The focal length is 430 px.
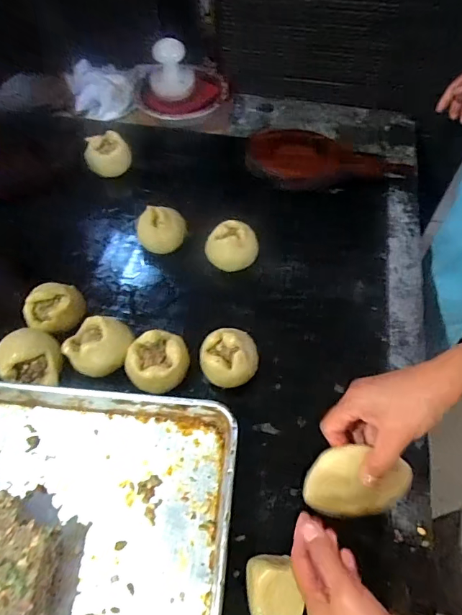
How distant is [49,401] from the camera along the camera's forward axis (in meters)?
0.538

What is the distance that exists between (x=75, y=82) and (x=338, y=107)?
0.555 m

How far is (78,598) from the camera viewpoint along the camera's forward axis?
44.8 centimetres

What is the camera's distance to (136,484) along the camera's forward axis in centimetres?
50.4

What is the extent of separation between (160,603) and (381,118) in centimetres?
93.2

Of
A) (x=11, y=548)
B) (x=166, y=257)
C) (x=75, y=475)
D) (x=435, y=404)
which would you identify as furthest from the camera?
(x=166, y=257)

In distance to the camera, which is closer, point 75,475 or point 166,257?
point 75,475

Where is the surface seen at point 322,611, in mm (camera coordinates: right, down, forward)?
(71, 236, 336)

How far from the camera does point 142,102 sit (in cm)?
84.8

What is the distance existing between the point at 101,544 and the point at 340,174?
0.674m

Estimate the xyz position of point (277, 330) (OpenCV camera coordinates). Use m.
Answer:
(0.067, 0.034, 0.622)

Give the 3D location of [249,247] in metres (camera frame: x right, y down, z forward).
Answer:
(0.028, -0.090, 0.650)

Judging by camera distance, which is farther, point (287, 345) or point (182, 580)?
point (287, 345)

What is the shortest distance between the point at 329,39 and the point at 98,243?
627mm

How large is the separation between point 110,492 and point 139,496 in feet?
0.116

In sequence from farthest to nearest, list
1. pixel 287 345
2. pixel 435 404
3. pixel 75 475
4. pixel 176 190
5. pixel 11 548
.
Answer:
pixel 176 190 > pixel 287 345 > pixel 75 475 > pixel 11 548 > pixel 435 404

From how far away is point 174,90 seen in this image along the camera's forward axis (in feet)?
2.707

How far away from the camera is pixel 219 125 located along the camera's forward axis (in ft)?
2.886

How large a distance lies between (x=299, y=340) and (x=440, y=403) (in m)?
0.260

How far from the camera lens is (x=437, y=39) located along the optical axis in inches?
33.53

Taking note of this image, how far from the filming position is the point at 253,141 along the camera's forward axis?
78.2 centimetres

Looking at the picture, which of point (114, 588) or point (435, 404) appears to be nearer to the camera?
point (435, 404)

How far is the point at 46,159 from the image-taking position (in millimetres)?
755
